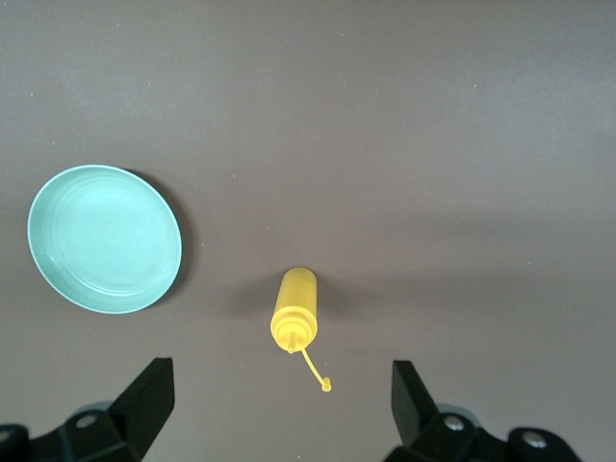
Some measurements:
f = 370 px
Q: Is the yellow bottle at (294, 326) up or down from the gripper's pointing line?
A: down
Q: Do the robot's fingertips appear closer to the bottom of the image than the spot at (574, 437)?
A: no
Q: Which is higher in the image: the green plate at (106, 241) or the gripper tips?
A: the green plate at (106, 241)
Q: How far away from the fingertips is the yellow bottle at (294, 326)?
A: 20.6 cm
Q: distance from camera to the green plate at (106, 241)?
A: 49.7 cm
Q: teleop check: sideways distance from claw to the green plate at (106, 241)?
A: left by 25.9 cm
